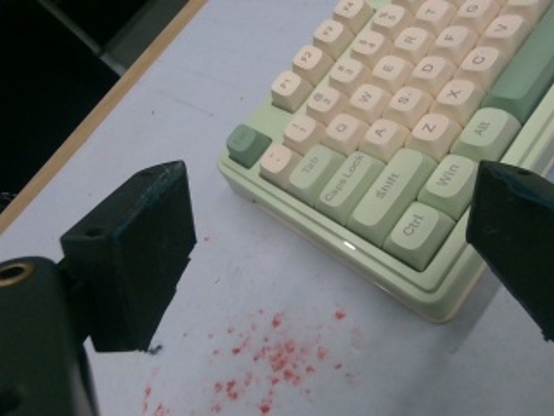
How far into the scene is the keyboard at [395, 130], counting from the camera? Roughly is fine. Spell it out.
one hundred fifty-six millimetres
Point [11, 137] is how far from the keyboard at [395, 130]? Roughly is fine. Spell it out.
one thousand seven hundred twenty-seven millimetres
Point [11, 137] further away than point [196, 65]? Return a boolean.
true
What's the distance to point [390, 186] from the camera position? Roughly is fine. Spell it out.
one hundred forty-five millimetres
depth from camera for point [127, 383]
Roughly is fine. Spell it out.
two hundred seven millimetres
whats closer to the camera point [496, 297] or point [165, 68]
point [496, 297]
